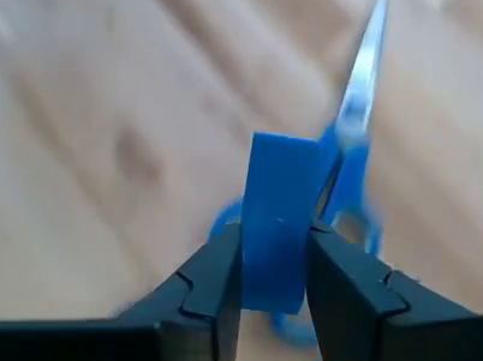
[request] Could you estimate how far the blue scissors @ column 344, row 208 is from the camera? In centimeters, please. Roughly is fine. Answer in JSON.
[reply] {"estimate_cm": 19}
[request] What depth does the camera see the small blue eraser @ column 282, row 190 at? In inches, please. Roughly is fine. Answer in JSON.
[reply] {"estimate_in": 4}
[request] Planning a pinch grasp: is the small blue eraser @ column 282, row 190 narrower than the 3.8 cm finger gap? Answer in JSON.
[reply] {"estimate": true}
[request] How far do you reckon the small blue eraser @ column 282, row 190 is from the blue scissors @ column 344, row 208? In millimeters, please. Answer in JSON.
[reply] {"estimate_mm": 96}
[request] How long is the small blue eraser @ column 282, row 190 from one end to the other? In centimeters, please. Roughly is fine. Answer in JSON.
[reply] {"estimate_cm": 4}
